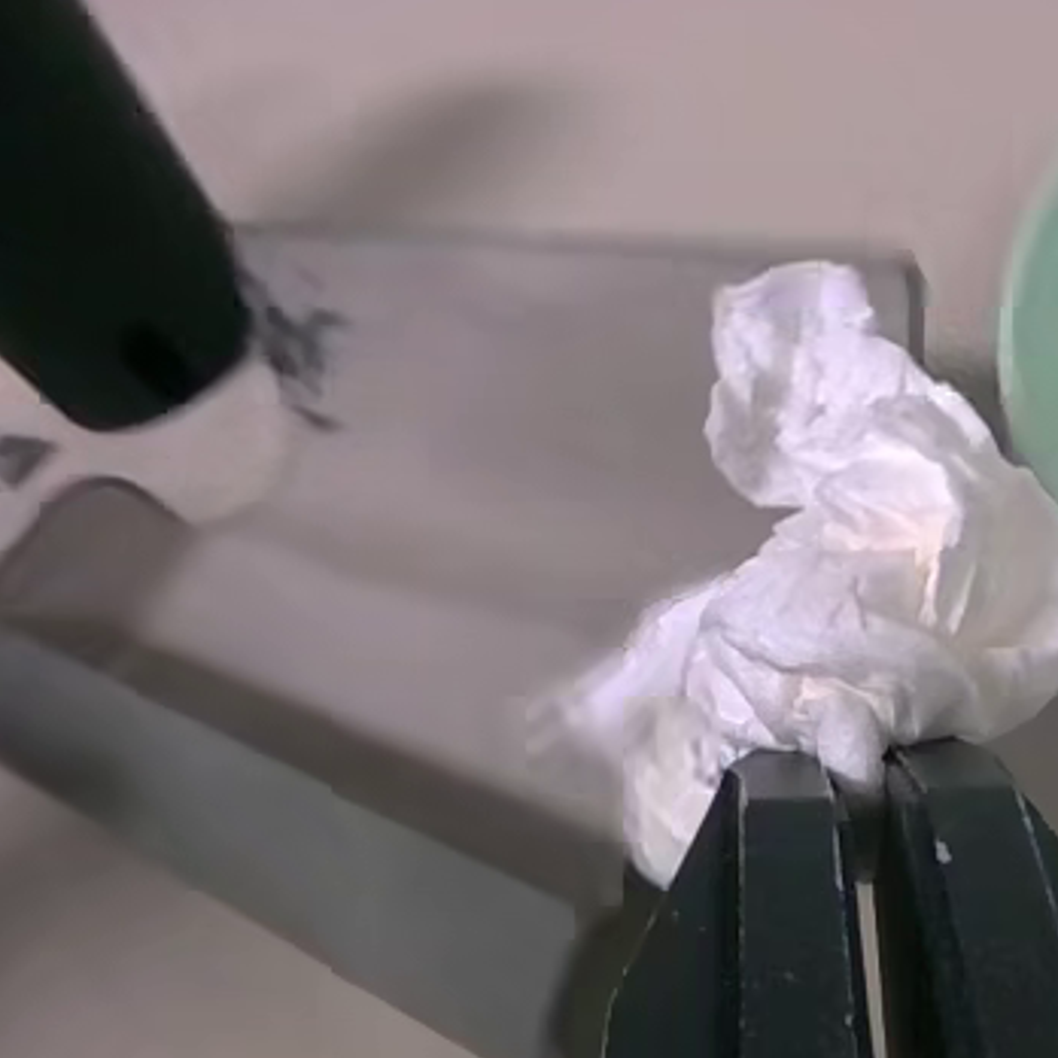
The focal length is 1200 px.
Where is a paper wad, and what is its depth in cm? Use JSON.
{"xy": [852, 609], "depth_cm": 10.2}
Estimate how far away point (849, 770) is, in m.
0.09
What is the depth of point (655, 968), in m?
0.07
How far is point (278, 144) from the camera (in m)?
0.36
